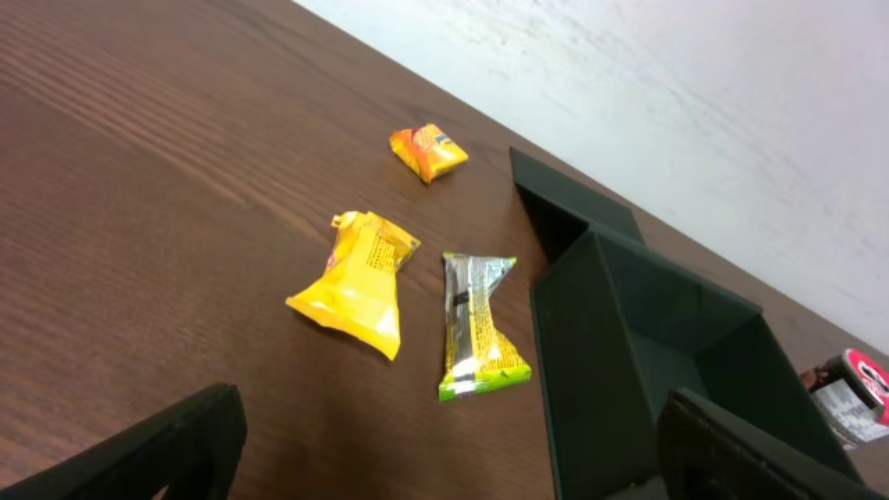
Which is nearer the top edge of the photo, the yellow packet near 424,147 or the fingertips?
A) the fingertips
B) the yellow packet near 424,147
B

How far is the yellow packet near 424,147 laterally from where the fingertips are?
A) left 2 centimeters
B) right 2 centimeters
A

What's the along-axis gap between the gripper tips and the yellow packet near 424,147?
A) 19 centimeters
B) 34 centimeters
B

